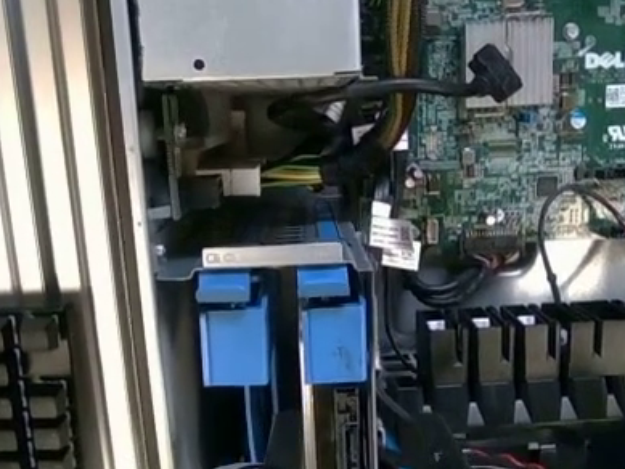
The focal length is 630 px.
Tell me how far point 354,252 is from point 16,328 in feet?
0.708

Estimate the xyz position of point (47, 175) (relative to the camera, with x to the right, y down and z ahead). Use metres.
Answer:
(-0.148, -0.033, 0.352)

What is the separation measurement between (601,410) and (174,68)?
22.8 centimetres

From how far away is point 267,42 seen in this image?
178mm

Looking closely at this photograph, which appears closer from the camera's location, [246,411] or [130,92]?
[130,92]

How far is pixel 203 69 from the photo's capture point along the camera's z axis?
179 millimetres

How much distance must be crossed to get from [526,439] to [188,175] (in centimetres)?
17.9

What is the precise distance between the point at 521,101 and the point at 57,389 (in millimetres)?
288

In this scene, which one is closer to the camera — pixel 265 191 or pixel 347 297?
pixel 347 297

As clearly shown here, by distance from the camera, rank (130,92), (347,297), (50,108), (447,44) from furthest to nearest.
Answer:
(50,108)
(447,44)
(347,297)
(130,92)

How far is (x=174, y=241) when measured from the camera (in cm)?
20.4

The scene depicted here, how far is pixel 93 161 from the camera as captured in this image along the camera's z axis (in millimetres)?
349

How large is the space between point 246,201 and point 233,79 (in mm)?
81

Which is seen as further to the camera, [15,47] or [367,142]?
[15,47]

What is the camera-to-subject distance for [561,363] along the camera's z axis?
280 mm

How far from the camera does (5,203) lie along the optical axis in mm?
354

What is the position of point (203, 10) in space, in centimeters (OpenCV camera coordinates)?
(-3.0, -6.2, 17.6)

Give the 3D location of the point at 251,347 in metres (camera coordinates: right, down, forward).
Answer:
(-0.020, 0.037, 0.205)

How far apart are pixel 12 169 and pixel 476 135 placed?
0.254 m

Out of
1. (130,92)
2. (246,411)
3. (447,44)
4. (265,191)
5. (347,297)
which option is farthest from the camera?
(447,44)

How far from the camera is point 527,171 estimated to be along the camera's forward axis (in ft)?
1.103

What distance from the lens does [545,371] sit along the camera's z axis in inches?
10.87

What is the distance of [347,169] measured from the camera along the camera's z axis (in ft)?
0.869
